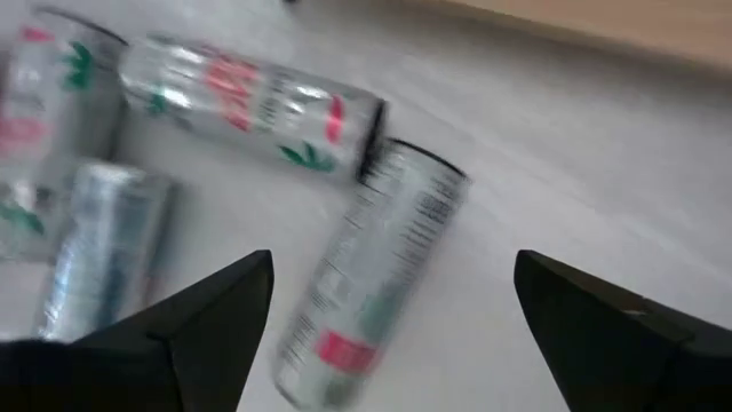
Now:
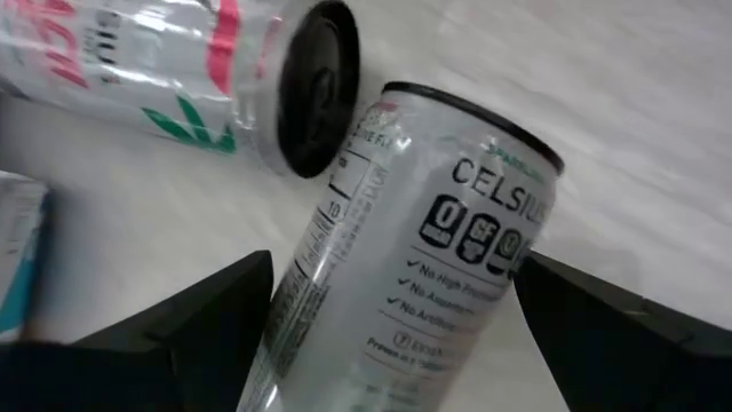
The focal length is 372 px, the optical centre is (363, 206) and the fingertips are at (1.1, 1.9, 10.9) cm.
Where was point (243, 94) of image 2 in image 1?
[343, 146]
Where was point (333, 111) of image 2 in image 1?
[371, 151]
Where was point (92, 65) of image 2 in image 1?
[257, 122]
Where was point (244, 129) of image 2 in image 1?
[340, 162]
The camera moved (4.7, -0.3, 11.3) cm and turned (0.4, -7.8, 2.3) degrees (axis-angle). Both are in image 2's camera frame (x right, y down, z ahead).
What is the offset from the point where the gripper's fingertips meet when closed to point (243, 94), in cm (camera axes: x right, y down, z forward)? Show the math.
In image 1: (343, 146)
Lens distortion: small
Without the rotation = (343, 146) rotated by (-0.4, 7.8, -2.3) degrees = (391, 148)
Disparity in x = 391 - 243 = 148 px
Pixels from centre = 391 - 363 = 28 px
Depth = (focal length × move right - pixels from centre × move ahead) / disparity = (372 × 4.7 - 28 × 11.3) / 148 = (1748.4 - 316.4) / 148 = 1432 / 148 = 9.7 cm
Right of the camera = (x - centre x) × depth / focal length = (243 - 363) × 9.7 / 372 = -3.1 cm
Down from the camera = (y - centre y) × depth / focal length = (94 - 206) × 9.7 / 372 = -2.9 cm
Offset = (right, down, depth) - fingertips = (-3.1, -2.9, 9.7) - (1.1, 1.9, 10.9) = (-4.2, -4.8, -1.2) cm
Between the fingers? no
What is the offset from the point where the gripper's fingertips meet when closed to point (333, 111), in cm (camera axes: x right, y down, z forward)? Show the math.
In image 1: (371, 151)
Lens distortion: small
Without the rotation = (371, 151) rotated by (-0.4, 7.8, -2.3) degrees = (420, 152)
Disparity in x = 420 - 333 = 87 px
Pixels from centre = 420 - 363 = 57 px
Depth = (focal length × move right - pixels from centre × move ahead) / disparity = (372 × 4.7 - 57 × 11.3) / 87 = (1748.4 - 644.1) / 87 = 1104.3 / 87 = 12.7 cm
Right of the camera = (x - centre x) × depth / focal length = (333 - 363) × 12.7 / 372 = -1.0 cm
Down from the camera = (y - centre y) × depth / focal length = (111 - 206) × 12.7 / 372 = -3.2 cm
Offset = (right, down, depth) - fingertips = (-1.0, -3.2, 12.7) - (1.1, 1.9, 10.9) = (-2.1, -5.1, 1.8) cm
Between the fingers? no
